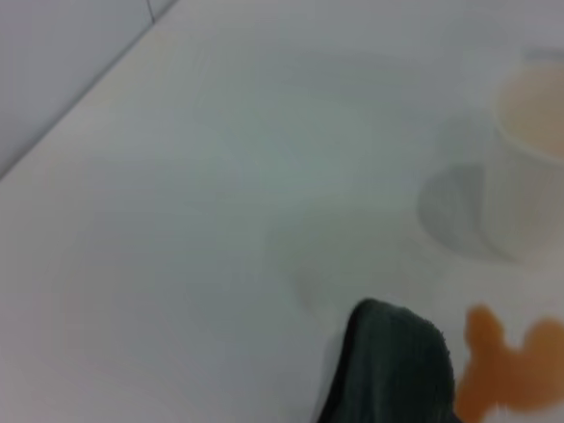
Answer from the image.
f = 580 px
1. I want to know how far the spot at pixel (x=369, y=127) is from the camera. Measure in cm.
About 39.2 centimeters from the camera.
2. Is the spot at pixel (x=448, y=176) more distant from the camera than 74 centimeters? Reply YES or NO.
NO
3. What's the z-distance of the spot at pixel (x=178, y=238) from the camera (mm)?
Somewhere near 335 millimeters.
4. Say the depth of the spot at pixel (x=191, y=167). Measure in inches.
Close to 14.7 inches.
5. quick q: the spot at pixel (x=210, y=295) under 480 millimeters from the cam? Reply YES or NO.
YES
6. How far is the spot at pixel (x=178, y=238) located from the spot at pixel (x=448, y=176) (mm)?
They're about 166 millimeters apart.
